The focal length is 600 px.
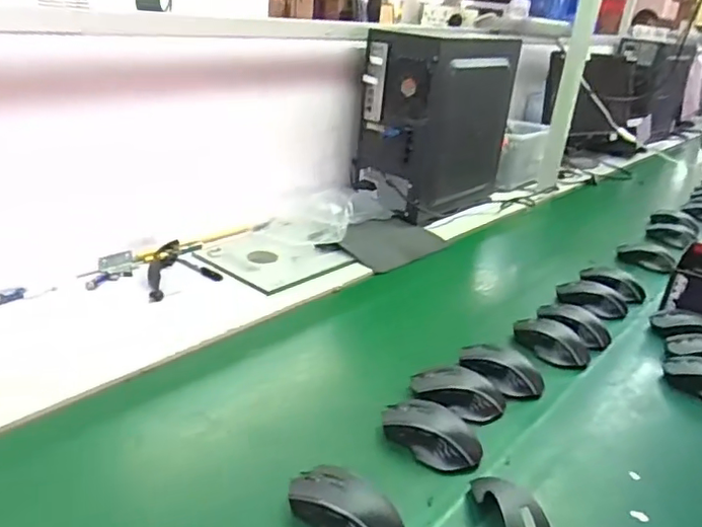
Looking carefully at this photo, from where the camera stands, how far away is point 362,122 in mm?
1307

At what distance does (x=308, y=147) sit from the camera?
1252mm

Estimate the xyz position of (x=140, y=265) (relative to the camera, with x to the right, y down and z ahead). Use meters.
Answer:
(-0.359, 0.002, 1.017)

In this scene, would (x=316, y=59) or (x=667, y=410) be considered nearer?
(x=667, y=410)

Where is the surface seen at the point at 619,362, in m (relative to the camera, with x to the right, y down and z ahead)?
(0.397, 0.146, 0.883)

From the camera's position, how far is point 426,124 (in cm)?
120.4

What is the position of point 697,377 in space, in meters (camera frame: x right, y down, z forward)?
(0.471, 0.155, 0.812)

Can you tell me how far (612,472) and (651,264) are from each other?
2.310 feet

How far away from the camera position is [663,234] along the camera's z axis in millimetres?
1350

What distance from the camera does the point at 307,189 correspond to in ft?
4.052

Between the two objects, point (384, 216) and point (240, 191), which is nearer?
point (240, 191)

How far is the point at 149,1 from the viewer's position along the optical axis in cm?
105.9

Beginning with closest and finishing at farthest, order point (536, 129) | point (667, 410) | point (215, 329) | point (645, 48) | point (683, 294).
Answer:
point (667, 410)
point (215, 329)
point (683, 294)
point (536, 129)
point (645, 48)

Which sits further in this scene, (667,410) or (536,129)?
(536,129)

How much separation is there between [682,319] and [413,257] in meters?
0.461

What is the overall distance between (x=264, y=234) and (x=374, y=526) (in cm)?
73.5

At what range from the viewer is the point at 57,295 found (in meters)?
0.909

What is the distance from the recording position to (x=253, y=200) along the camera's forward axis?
1192 millimetres

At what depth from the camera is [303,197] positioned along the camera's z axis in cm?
122.2

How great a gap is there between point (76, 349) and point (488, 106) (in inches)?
38.27

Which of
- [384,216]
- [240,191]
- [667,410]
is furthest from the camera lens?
[384,216]

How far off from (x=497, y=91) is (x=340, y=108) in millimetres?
360

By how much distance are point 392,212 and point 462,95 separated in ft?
0.931
